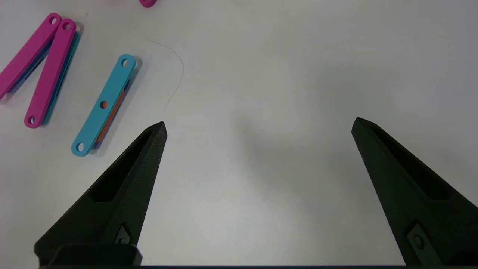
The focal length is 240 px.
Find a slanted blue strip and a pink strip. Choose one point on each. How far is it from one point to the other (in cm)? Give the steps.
Slanted blue strip: at (121, 72), depth: about 25.5 cm
Pink strip: at (65, 34), depth: about 27.1 cm
Offset across the image: about 8.6 cm
Depth offset = 27.1 - 25.5 = 1.6 cm
Total distance = sqrt(offset across the image^2 + depth offset^2) = sqrt(8.6^2 + 1.6^2) = 8.7 cm
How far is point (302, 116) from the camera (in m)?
0.24
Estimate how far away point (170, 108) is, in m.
0.26
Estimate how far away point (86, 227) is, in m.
0.07
